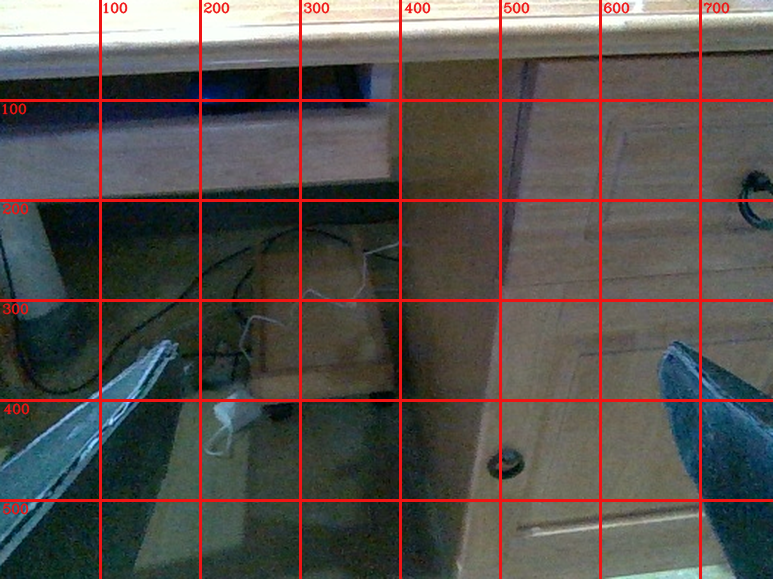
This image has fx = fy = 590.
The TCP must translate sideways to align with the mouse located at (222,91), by 4.2 in to the left.
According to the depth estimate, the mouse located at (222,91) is 15.4 in from the camera.
